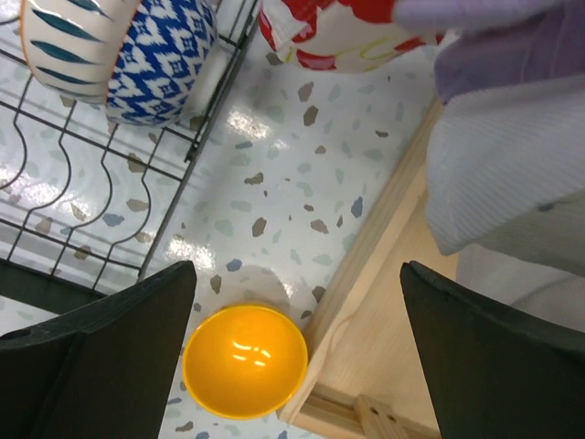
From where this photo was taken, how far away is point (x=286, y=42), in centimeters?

From the viewpoint of this photo, point (x=286, y=42) is 18.1 centimetres away.

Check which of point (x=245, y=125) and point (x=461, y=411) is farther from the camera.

In this photo, of point (x=245, y=125) and point (x=461, y=411), the more distant one is point (x=245, y=125).

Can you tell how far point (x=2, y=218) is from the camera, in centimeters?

Point (x=2, y=218) appears at a camera distance of 31.7 centimetres.

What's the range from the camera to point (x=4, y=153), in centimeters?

In camera coordinates, point (x=4, y=153) has a depth of 30.8 centimetres.

